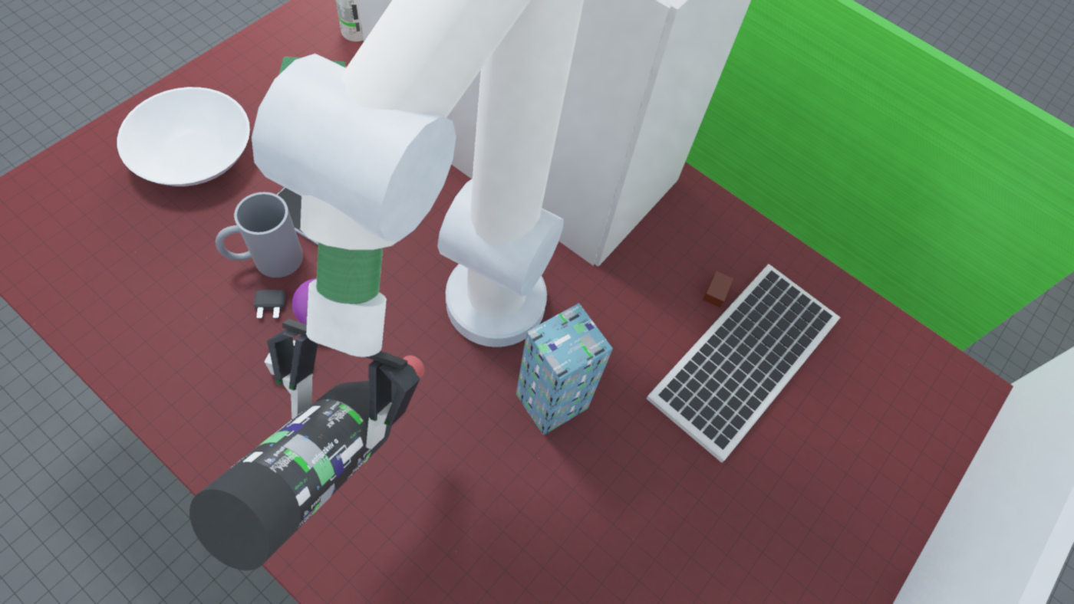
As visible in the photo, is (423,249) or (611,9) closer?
(611,9)

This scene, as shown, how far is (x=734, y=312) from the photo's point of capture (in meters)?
1.097

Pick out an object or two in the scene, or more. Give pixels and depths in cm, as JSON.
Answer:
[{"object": "block", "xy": [718, 289], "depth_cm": 111.0}, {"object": "bowl", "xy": [183, 136], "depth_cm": 117.6}]

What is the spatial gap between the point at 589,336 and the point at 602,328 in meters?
0.229

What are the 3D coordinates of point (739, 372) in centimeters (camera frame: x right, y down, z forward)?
(28.3, 9.9, 105.1)

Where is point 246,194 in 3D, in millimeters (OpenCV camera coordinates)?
(-440, -163, 1140)

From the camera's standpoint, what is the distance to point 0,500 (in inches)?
62.64

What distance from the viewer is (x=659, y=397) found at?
3.364 ft

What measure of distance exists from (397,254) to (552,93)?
1.591ft

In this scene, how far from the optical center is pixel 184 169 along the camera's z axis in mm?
1147

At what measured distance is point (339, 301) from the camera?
2.079 ft

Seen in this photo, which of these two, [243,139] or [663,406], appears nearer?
[663,406]

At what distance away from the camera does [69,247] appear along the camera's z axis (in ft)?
3.512

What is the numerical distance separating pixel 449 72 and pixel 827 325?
0.760 meters

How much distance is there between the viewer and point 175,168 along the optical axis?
45.14 inches

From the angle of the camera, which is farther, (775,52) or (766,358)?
(775,52)

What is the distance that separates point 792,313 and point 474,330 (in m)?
0.468

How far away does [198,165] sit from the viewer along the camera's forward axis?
1.152 meters
